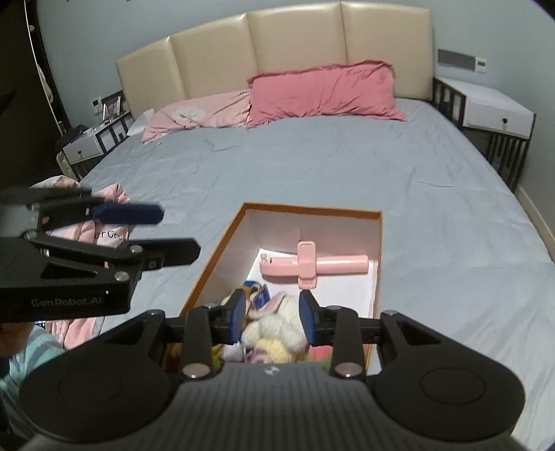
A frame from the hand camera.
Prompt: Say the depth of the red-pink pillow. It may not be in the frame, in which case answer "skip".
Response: approximately 39.2 in

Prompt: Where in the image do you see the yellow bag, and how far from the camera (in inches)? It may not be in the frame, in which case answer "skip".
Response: skip

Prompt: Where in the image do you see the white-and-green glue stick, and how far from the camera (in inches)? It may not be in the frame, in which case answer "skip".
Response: skip

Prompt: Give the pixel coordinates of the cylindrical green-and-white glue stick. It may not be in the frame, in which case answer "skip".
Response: skip

